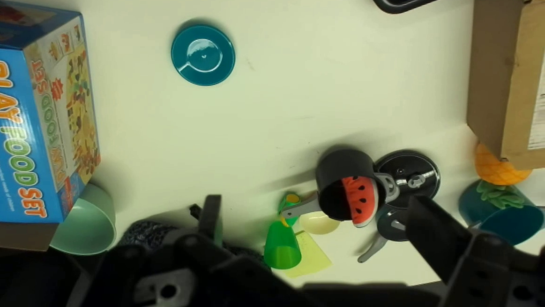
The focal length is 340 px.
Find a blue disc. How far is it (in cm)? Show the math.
Pixel: (202, 53)
Edges: (171, 55), (235, 55)
Apparent size = 235 - 171 = 64 px
Actual size ~ 9.7 cm
Distance from the camera = focal length * actual size / apparent size = 340 * 9.7 / 64 = 51.5 cm
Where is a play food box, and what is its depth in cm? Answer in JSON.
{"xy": [23, 149], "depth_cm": 47.0}
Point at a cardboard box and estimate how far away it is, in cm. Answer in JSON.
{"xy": [506, 93], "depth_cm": 44.9}
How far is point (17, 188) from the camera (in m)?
0.512
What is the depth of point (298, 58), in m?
0.534
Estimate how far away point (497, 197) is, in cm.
59.4
